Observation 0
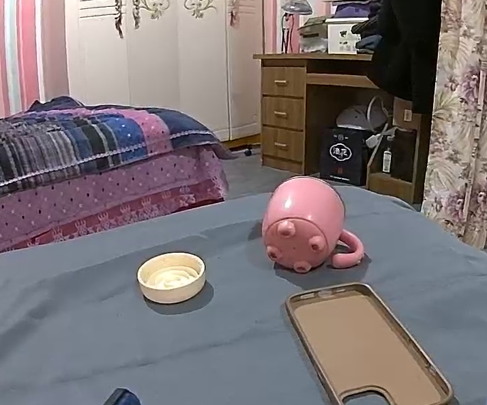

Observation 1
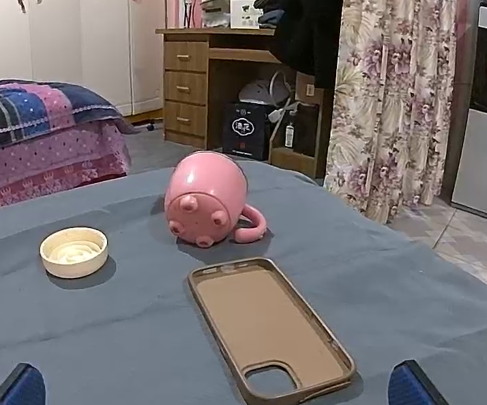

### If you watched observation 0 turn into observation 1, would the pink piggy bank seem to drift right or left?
Left.

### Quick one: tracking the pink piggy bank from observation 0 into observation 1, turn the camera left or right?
Left.

